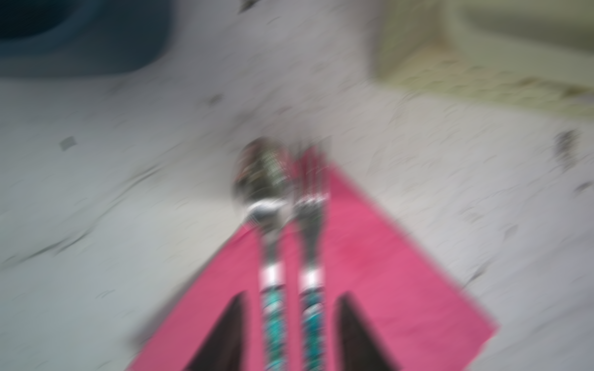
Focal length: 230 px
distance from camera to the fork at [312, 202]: 6.3 inches
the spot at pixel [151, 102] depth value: 6.0 inches
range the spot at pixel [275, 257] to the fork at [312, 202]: 1.7 inches
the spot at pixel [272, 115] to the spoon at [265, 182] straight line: 1.9 inches
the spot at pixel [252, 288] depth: 6.6 inches
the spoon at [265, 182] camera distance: 5.4 inches
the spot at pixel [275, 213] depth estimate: 5.9 inches
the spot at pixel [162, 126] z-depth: 6.1 inches
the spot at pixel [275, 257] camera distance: 6.3 inches
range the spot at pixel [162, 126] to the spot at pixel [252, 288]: 4.9 inches
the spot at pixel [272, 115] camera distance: 6.2 inches
